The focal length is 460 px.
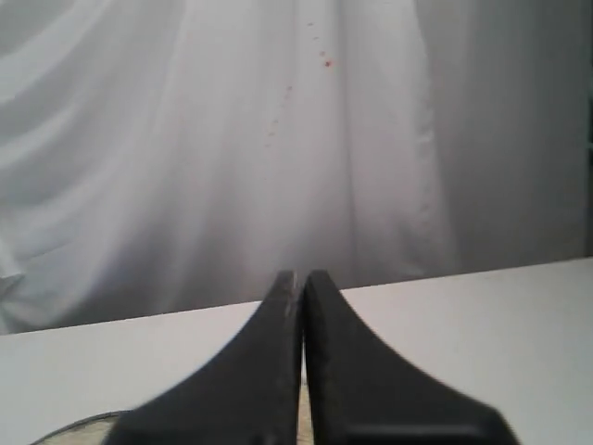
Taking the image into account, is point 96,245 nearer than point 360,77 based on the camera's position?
No

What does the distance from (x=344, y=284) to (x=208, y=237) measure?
28.4cm

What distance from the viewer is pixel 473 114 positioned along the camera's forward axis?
2.513 feet

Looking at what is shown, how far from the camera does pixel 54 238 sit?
36.05 inches

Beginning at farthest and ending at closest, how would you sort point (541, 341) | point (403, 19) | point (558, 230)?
point (558, 230) → point (403, 19) → point (541, 341)

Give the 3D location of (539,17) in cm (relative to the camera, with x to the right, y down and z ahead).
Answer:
(37.7, -28.9, 71.4)

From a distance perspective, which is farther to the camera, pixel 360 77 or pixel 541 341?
pixel 360 77

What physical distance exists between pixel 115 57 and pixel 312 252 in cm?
49.8

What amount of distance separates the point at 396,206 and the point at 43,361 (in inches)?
24.26

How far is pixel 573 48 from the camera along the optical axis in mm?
724

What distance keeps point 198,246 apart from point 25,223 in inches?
13.48

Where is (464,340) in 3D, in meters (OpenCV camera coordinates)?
(0.200, 0.163, 0.547)

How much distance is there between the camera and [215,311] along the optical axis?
0.73 metres

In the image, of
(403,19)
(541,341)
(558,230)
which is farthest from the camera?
(558,230)

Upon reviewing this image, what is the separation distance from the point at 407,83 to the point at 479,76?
122 mm

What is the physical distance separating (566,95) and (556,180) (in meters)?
0.14

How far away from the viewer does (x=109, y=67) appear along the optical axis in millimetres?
802

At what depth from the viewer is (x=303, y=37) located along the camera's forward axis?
75.7 cm

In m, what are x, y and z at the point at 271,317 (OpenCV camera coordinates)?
(-0.005, 0.023, 0.094)

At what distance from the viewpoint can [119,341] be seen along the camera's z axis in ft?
2.32

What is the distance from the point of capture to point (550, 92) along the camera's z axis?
0.75m

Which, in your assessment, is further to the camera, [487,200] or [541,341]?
[487,200]

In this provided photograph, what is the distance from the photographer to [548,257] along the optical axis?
845 mm
